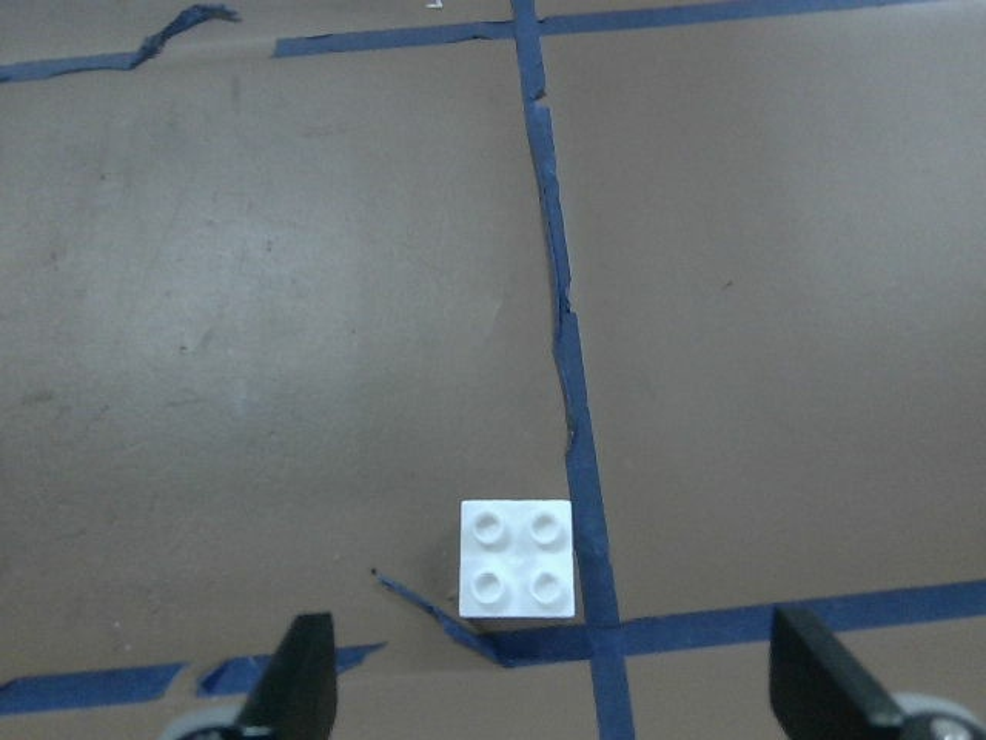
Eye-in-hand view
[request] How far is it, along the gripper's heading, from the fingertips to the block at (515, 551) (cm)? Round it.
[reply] 4 centimetres.
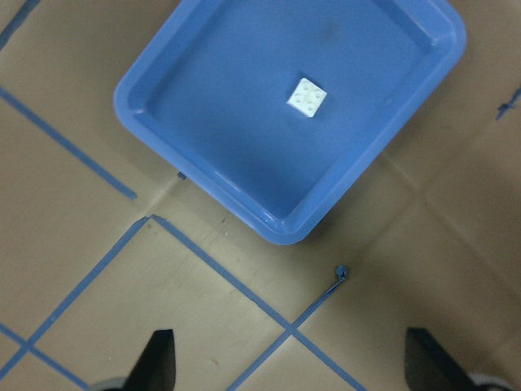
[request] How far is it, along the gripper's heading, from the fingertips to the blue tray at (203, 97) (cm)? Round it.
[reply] 30 centimetres.
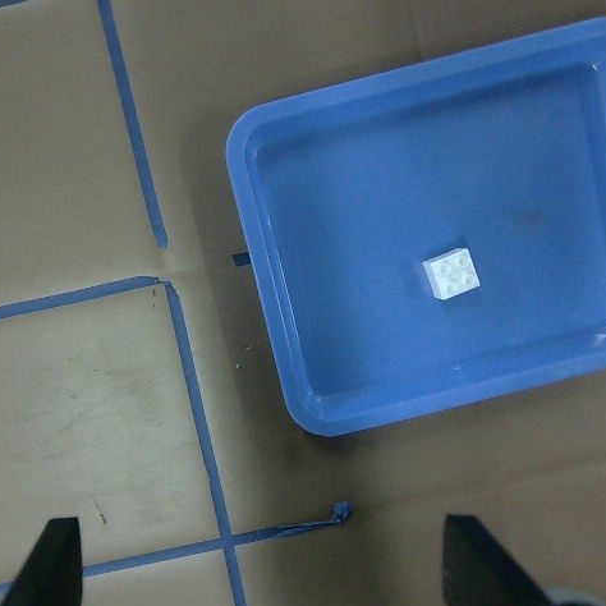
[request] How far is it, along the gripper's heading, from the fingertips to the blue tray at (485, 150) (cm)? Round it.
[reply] 35 centimetres.
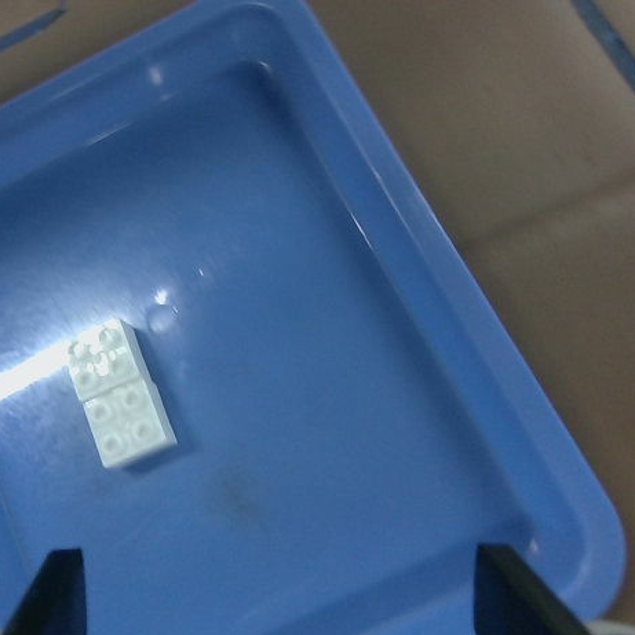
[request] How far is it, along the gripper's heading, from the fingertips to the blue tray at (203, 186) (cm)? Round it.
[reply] 19 centimetres.
